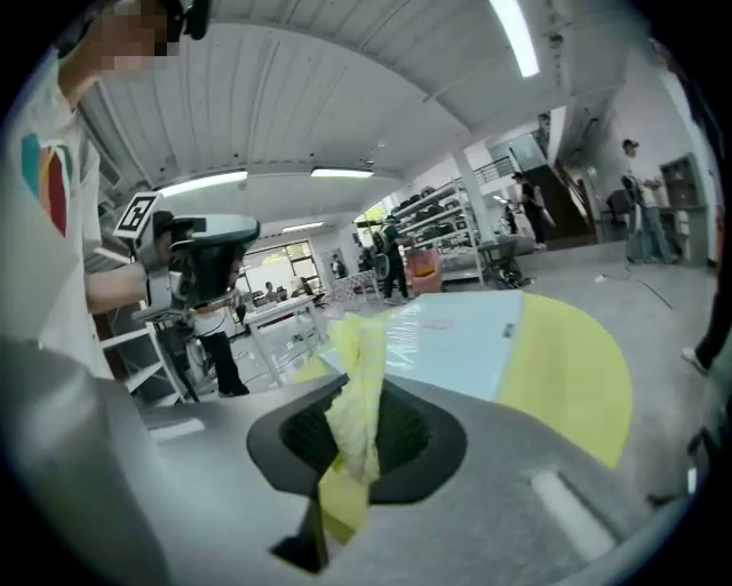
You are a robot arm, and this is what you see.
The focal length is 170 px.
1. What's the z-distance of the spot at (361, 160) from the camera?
284.3 centimeters
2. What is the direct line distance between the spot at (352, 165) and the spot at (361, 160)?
19.8 centimeters
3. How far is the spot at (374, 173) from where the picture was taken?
322.4 centimeters
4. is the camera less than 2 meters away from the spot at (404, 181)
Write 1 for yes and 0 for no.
0
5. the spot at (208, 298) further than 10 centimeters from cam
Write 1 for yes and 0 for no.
1
